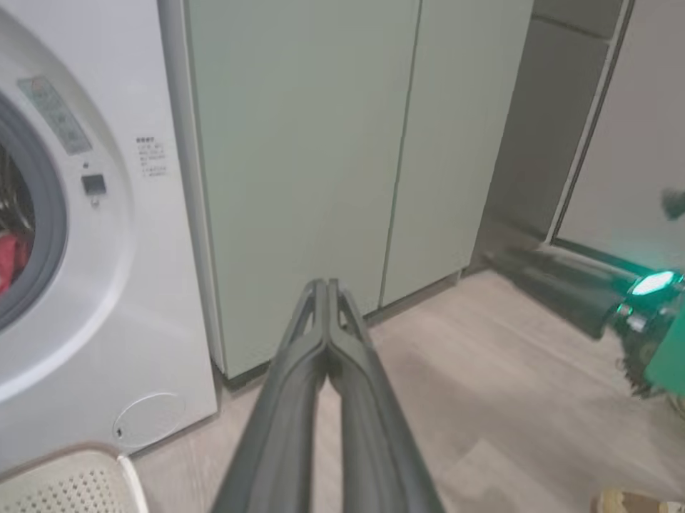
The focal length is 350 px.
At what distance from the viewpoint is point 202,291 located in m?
0.58

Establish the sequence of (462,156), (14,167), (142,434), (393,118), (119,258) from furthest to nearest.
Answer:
(462,156), (393,118), (142,434), (119,258), (14,167)

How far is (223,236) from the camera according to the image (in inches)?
21.63

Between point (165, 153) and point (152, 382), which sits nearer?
point (165, 153)

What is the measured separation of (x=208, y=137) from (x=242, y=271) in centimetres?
22.3

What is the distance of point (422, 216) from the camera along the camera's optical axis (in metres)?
0.89

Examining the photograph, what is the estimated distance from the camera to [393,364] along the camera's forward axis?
36.98 inches

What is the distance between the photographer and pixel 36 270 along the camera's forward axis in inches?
16.17

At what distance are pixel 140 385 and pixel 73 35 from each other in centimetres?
47.3

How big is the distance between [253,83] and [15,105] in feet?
0.89

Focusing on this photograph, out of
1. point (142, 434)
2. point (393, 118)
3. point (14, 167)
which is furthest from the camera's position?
point (393, 118)

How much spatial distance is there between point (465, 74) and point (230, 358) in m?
0.78

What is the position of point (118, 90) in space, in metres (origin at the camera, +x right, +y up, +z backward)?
(-0.249, 0.185, -0.384)

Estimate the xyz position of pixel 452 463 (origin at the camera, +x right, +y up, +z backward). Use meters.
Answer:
(0.224, -0.424, -0.693)

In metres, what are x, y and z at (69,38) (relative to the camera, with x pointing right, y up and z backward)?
(-0.274, 0.220, -0.341)

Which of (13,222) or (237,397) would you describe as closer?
(13,222)

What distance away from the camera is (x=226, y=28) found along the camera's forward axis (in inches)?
17.44

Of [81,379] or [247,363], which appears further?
[247,363]

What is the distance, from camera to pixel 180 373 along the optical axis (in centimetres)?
57.9

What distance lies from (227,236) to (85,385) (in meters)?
0.30

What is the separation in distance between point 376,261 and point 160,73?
568 millimetres

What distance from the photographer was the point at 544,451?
735mm

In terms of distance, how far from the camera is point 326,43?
53.9 centimetres
